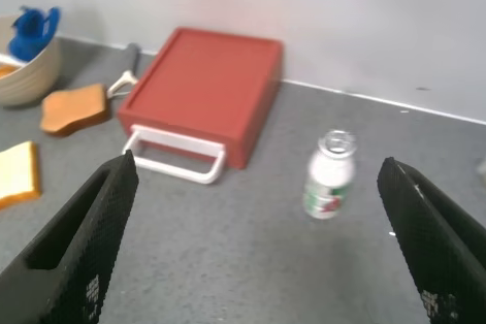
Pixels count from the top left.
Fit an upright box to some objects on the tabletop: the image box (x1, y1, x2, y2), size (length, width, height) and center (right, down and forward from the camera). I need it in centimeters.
white bottle: [303, 130, 356, 219], [4.6, 4.1, 14.1], [9.9, 2.8, 40.2] cm
red box: [118, 28, 283, 169], [21.8, 19.7, 8.0], [-5.3, -10.5, 54.6] cm

